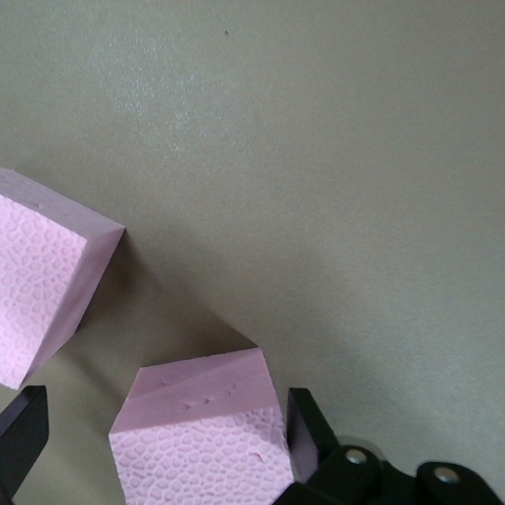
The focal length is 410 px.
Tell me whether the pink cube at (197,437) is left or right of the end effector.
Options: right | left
right
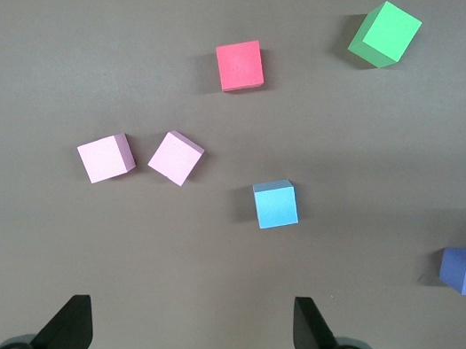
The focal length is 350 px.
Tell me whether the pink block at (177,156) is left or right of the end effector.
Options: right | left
left
